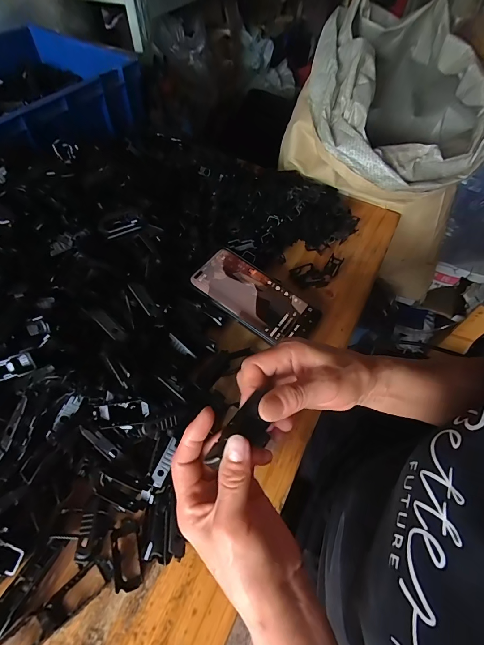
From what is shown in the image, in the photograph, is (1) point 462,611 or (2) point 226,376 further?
(2) point 226,376

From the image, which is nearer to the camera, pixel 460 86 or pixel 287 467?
pixel 287 467

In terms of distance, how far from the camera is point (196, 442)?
0.234 m

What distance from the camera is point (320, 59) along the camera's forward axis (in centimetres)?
51.7

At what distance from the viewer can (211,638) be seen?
24.4 cm

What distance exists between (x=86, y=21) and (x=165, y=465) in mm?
1447

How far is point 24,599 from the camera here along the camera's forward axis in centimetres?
25.7

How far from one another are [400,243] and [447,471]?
1.677ft

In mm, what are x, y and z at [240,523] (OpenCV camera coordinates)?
(0, 123, 196)

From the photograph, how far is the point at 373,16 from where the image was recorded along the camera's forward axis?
504mm

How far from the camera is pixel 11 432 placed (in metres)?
0.274

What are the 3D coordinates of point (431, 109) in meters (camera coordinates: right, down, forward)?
(0.391, -0.436, 0.648)

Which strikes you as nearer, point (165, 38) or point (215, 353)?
point (215, 353)

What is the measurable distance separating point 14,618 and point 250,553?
207mm

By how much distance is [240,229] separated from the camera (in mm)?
441

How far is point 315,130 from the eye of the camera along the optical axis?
50.6 centimetres

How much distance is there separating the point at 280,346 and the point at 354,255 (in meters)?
0.292

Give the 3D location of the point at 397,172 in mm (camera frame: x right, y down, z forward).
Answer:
(231, -221, 468)

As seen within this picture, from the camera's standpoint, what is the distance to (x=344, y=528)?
0.321 meters

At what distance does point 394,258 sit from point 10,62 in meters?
0.766

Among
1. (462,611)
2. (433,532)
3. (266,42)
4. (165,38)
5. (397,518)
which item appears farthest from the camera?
(266,42)

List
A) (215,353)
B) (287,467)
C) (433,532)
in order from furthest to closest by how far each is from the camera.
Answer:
(215,353)
(287,467)
(433,532)

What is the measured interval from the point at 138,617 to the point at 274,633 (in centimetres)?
12.6
